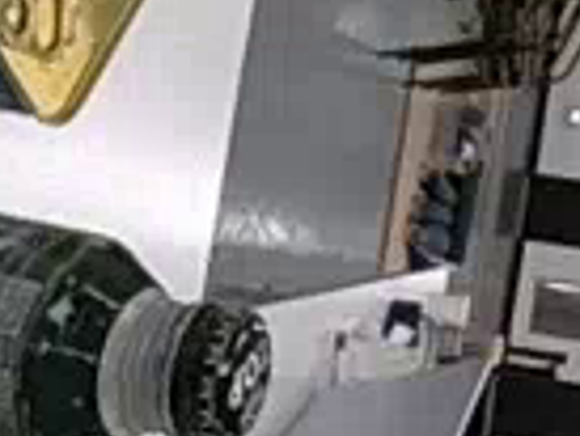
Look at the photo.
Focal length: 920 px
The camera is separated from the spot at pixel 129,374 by 24.7 centimetres.
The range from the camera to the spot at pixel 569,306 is 701.0 centimetres.
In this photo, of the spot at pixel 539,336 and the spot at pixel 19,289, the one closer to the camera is the spot at pixel 19,289.
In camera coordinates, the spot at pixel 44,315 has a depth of 24.7 centimetres.
